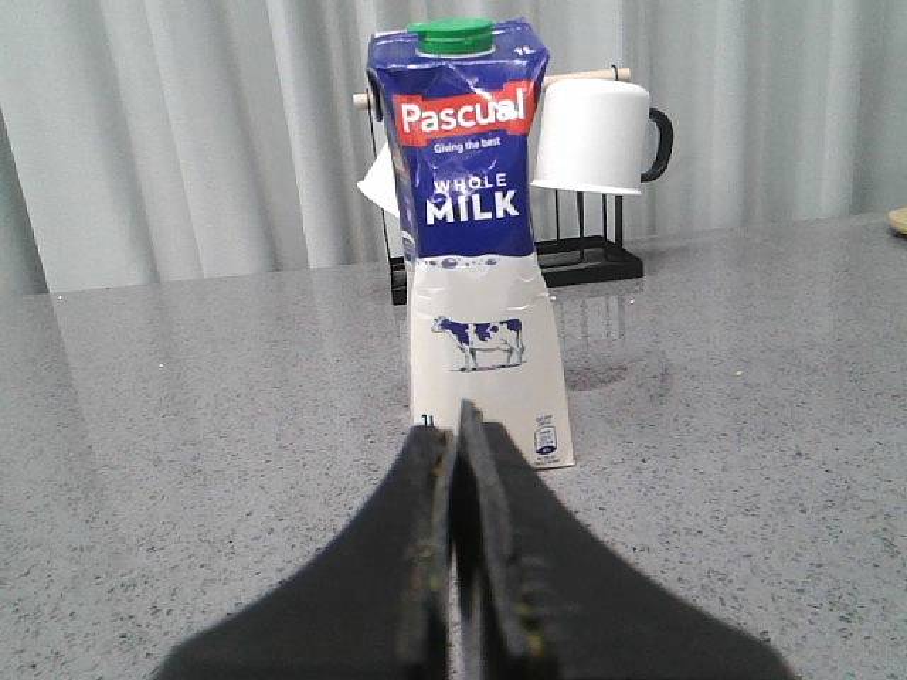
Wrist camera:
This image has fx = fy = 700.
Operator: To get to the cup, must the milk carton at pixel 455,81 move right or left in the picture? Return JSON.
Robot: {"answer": "right"}
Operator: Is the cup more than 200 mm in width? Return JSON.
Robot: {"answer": false}
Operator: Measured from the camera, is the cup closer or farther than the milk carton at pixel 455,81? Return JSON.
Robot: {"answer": "farther"}
